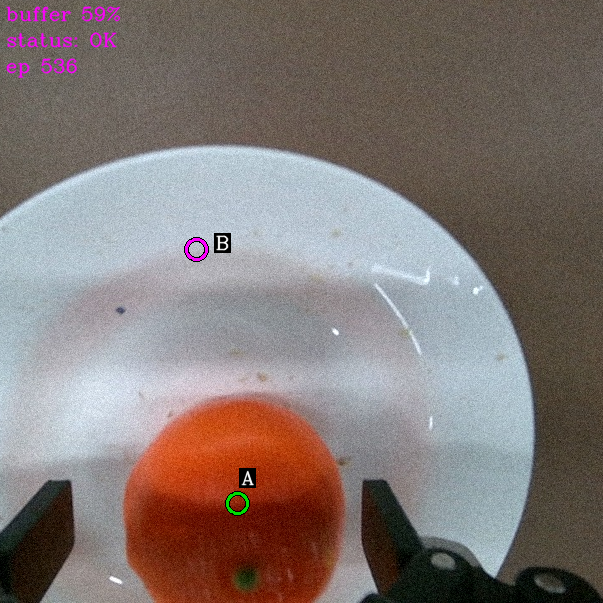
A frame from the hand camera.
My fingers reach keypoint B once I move 1 centimeter left, 8 centimeters up and 1 centimeter forward.
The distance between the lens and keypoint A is 14 centimeters.
